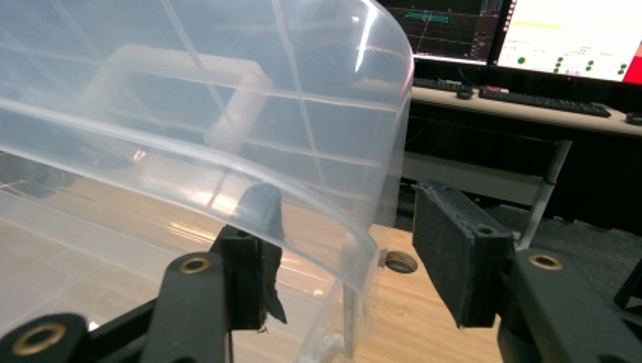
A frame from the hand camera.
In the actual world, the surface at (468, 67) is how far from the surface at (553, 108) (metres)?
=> 0.455 metres
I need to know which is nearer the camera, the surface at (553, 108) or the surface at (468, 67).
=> the surface at (553, 108)
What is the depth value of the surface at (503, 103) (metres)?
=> 1.201 metres
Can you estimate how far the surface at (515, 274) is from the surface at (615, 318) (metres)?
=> 0.017 metres
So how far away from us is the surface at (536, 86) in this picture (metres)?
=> 1.463 metres
